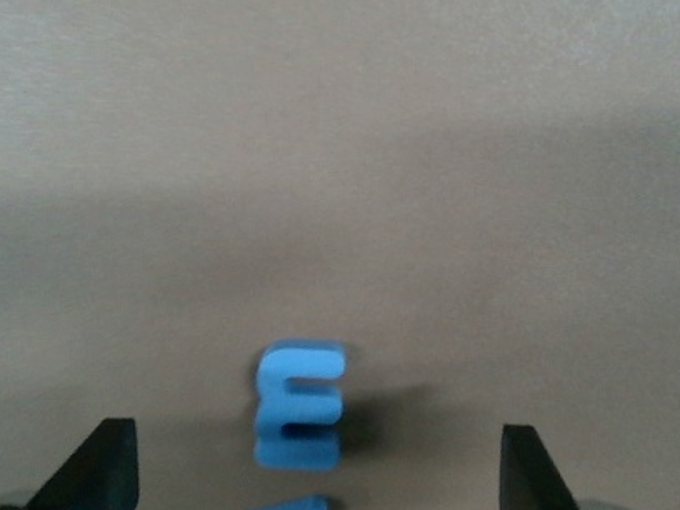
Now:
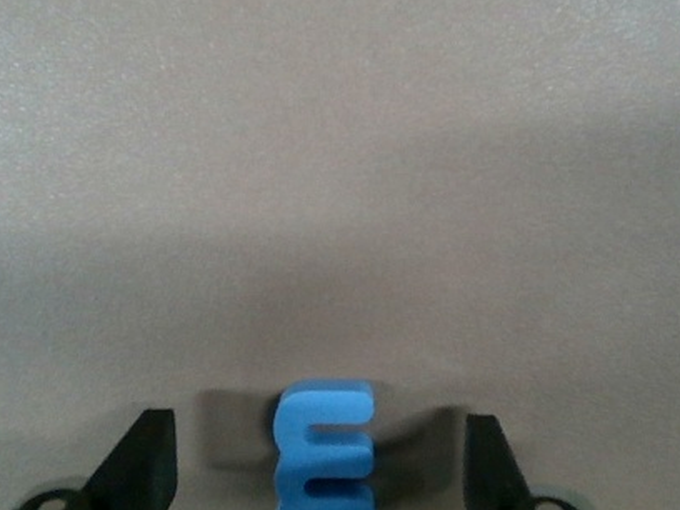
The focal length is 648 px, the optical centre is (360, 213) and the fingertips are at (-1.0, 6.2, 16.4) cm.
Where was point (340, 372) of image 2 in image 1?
[316, 333]
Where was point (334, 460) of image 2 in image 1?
[307, 408]
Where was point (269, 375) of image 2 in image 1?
[253, 334]
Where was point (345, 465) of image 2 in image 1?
[317, 414]
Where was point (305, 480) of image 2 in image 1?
[281, 425]
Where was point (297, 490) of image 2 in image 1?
[274, 433]
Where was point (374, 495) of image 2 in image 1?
[339, 439]
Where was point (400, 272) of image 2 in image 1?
[377, 252]
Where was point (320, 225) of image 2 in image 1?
[308, 207]
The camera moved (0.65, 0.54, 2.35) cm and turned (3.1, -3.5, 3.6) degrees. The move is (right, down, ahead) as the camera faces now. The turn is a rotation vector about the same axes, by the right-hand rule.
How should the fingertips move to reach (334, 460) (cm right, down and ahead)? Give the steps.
In image 1: (307, 408)
Lens distortion: small
With the camera's turn undone = (307, 408) rotated by (-3.1, 3.5, -3.6) degrees = (360, 448)
Parallax in x = 360 - 334 = 26 px
Pixels from centre = 360 - 360 = 0 px
Depth = (focal length * move right - pixels from centre * move ahead) / parallax = (648 * 0.65 - 0 * 2.35) / 26 = (421.2 - 0) / 26 = 421.2 / 26 = 16.2 cm
Right of the camera = (x - centre x) * depth / focal length = (334 - 360) * 16.2 / 648 = -0.7 cm
Down from the camera = (y - centre y) * depth / focal length = (460 - 213) * 16.2 / 648 = 6.2 cm
From the fingertips = (right, down, depth) - fingertips = (-0.7, 6.2, 16.2) - (-1.0, 6.2, 16.4) = (0.3, 0.0, -0.2) cm
Is that point where the fingertips would close? yes
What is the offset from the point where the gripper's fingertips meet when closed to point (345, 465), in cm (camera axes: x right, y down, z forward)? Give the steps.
In image 1: (317, 414)
Lens distortion: small
With the camera's turn undone = (317, 414) rotated by (-3.1, 3.5, -3.6) degrees = (370, 454)
Parallax in x = 370 - 345 = 25 px
Pixels from centre = 370 - 360 = 10 px
Depth = (focal length * move right - pixels from centre * move ahead) / parallax = (648 * 0.65 - 10 * 2.35) / 25 = (421.2 - 23.5) / 25 = 397.7 / 25 = 15.9 cm
Right of the camera = (x - centre x) * depth / focal length = (345 - 360) * 15.9 / 648 = -0.4 cm
Down from the camera = (y - centre y) * depth / focal length = (465 - 213) * 15.9 / 648 = 6.2 cm
From the fingertips = (right, down, depth) - fingertips = (-0.4, 6.2, 15.9) - (-1.0, 6.2, 16.4) = (0.6, 0.0, -0.5) cm
Is that point where the fingertips would close? yes
